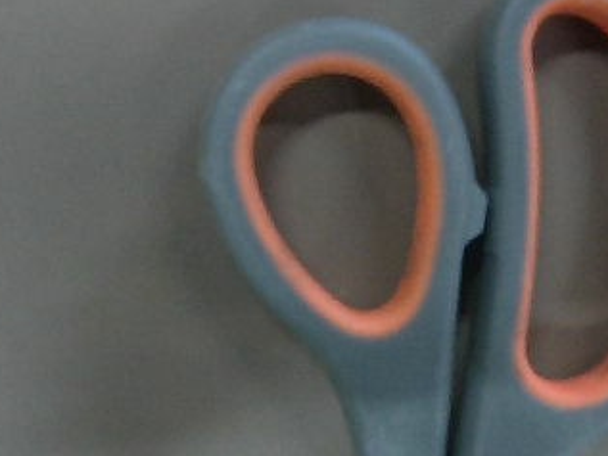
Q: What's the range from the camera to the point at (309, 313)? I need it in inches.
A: 5.3in.
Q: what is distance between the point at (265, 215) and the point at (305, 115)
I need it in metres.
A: 0.018m.
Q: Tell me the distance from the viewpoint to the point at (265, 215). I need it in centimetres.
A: 13.6cm.
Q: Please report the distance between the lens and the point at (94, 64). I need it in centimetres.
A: 13.9cm.
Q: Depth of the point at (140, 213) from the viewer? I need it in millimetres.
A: 141mm.
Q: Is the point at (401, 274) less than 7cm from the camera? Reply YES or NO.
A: NO.
